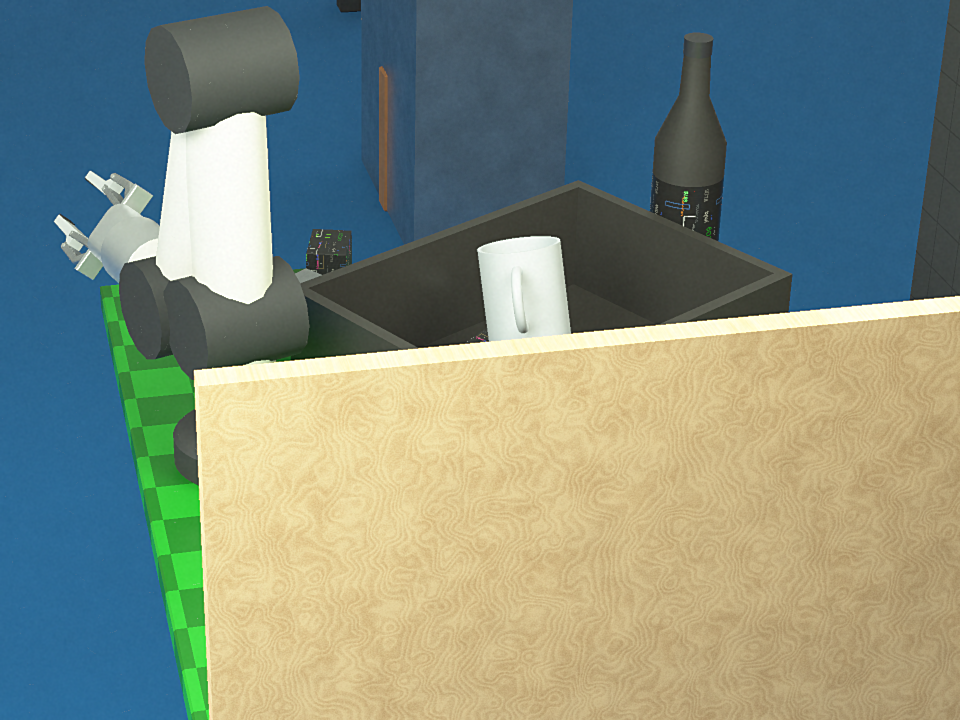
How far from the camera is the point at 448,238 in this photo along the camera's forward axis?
2210 millimetres

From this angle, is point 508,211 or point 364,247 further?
point 364,247

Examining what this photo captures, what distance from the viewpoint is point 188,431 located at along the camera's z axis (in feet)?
6.62

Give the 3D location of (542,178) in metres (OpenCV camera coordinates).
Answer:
(0.121, -0.352, 4.178)

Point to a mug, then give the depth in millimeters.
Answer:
[524,288], 2063 millimeters

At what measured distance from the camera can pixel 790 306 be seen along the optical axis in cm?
408.4

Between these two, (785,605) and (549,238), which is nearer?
(785,605)

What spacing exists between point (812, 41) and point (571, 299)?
3185 millimetres

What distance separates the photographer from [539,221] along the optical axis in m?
2.30

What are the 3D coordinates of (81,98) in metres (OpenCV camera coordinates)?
(-0.908, -0.596, 4.912)

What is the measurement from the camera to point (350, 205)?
443.6cm

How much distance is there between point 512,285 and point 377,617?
0.67 metres

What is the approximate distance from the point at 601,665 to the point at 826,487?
0.20 m

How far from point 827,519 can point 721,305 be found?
643mm

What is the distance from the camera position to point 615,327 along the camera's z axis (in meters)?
2.29

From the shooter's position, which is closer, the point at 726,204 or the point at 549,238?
the point at 549,238

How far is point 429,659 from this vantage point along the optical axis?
1436 millimetres

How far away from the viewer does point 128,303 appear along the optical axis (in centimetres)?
202.6
